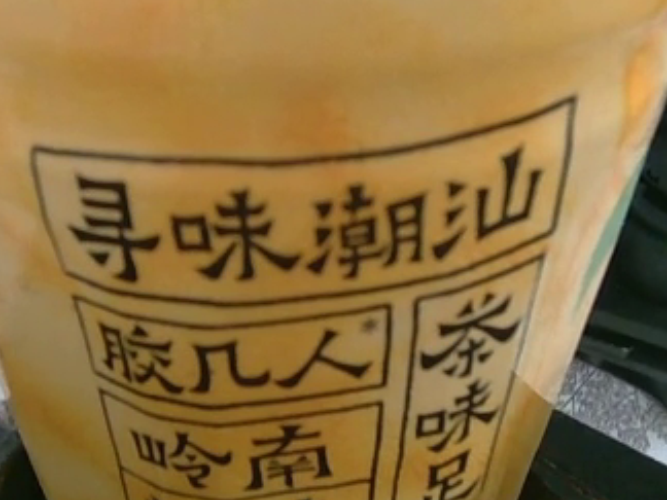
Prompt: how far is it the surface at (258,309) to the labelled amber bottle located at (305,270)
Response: 0.5cm

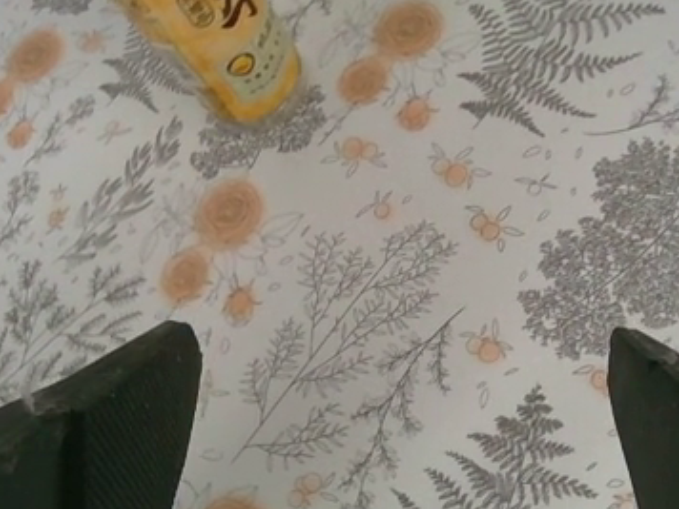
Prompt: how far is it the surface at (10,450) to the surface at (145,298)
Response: 34.5cm

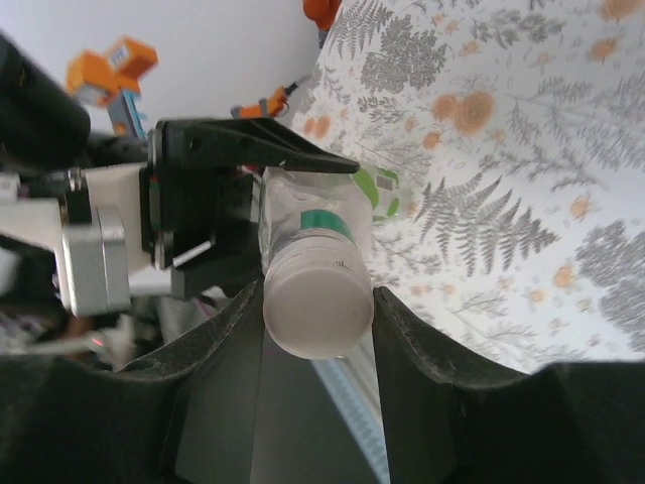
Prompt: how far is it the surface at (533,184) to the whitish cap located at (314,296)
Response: 30.1cm

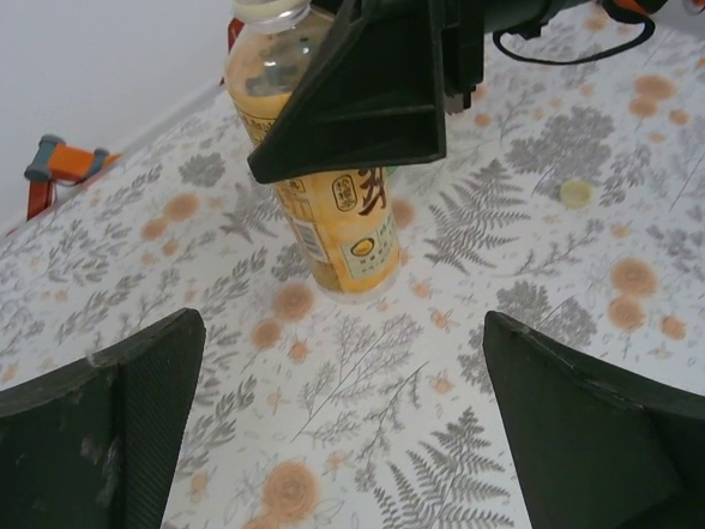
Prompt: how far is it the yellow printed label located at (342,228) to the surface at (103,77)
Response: 48.5cm

